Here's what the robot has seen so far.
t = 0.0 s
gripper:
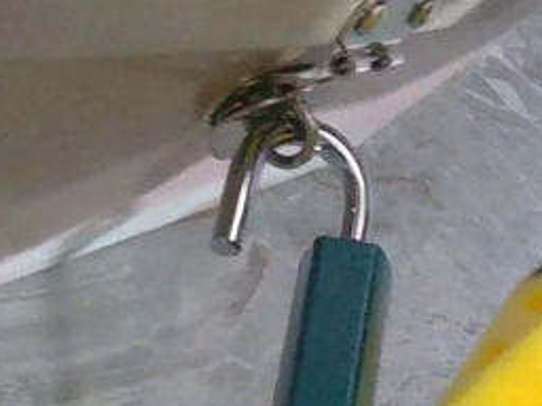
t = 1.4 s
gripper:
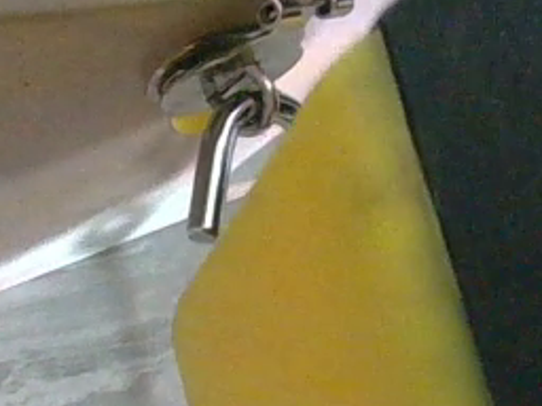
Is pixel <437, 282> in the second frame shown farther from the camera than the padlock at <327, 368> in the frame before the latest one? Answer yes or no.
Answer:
No
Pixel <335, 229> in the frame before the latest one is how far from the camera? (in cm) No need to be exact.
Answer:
~22 cm
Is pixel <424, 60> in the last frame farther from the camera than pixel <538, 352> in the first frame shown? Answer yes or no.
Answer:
No
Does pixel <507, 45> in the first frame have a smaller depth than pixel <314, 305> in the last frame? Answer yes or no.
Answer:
No
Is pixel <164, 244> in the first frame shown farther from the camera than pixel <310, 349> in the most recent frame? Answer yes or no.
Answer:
Yes
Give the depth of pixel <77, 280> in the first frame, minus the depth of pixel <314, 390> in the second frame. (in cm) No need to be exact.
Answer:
9 cm
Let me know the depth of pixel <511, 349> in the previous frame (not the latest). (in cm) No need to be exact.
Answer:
~10 cm
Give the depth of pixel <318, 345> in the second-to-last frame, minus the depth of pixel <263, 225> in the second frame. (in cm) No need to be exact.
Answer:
2 cm
